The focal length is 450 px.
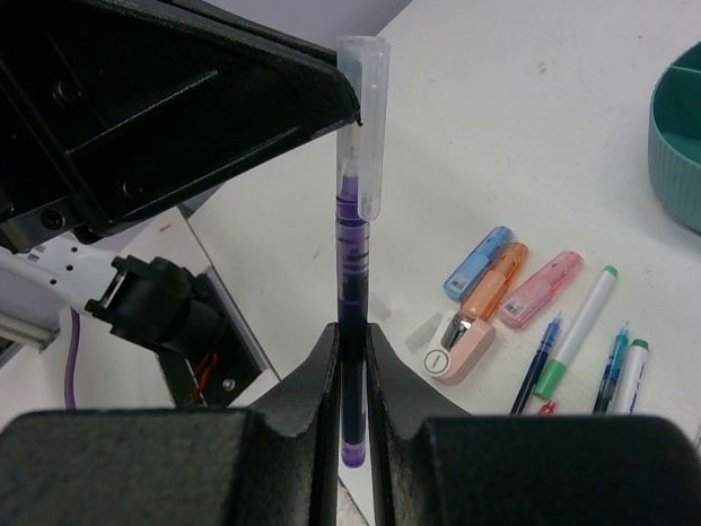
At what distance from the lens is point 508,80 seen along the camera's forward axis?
1.729 ft

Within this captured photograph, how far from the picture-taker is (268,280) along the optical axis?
555 mm

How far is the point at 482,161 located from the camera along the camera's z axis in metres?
0.49

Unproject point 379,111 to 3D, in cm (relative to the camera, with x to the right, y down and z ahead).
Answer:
(0.7, -3.7, 10.8)

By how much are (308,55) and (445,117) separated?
0.48 meters

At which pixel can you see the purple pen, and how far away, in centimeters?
(350, 257), 12.4 centimeters

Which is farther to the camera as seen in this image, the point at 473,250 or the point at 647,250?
the point at 473,250

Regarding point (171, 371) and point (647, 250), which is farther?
point (171, 371)

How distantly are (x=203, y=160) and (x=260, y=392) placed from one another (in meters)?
0.39

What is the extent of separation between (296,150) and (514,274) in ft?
1.27

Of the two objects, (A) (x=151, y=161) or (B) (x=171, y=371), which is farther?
(B) (x=171, y=371)

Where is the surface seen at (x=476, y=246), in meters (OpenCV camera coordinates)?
(0.122, -0.016, 0.427)

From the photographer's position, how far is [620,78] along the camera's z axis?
45.4cm

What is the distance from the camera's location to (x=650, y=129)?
322 mm

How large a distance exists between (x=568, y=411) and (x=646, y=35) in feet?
1.34

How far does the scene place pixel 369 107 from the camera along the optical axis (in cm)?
10.6

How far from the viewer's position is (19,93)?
11.2cm

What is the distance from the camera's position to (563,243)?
39.6 centimetres
